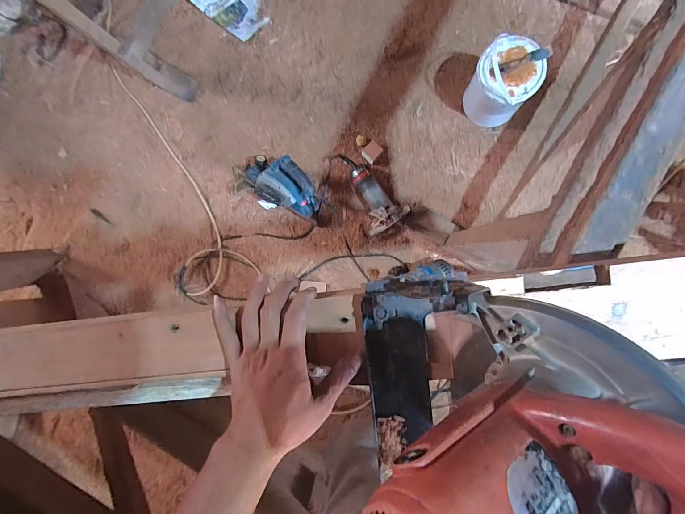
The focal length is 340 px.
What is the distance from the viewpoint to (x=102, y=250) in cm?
116.7

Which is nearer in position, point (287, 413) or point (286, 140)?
point (287, 413)

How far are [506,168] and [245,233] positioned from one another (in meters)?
0.924

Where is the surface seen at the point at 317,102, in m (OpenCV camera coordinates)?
(-0.087, -0.531, 1.164)

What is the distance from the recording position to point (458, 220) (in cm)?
113.8

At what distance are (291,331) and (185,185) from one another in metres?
1.063

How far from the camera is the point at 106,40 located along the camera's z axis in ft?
3.047

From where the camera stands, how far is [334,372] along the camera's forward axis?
1.145ft

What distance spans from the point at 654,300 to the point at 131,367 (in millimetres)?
564

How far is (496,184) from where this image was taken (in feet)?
3.724

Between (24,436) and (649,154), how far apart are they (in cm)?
160.9

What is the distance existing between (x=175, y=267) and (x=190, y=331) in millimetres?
929

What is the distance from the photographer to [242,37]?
115.1 cm

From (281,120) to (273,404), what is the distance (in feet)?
3.469

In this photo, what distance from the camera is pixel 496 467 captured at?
0.589 feet

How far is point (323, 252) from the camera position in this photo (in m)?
1.186

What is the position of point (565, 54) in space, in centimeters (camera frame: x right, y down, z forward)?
(69.9, -63.6, 106.1)

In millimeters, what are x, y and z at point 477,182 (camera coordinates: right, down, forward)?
(454, -251, 1141)

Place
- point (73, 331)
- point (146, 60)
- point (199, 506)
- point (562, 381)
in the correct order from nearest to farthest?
point (562, 381)
point (199, 506)
point (73, 331)
point (146, 60)

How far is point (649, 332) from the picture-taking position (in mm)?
344

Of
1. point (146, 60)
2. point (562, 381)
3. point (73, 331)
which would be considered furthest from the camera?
point (146, 60)

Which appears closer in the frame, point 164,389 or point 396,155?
point 164,389

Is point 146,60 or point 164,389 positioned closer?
point 164,389
